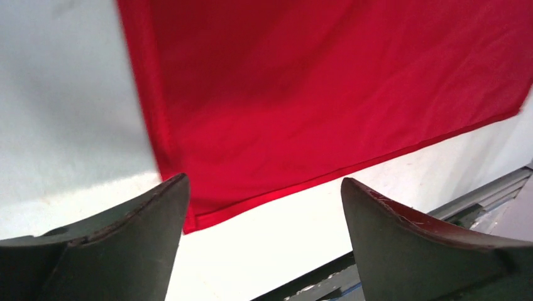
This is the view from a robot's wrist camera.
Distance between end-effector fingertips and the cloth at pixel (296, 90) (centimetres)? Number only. 6.6
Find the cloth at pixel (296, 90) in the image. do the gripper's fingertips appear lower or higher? lower
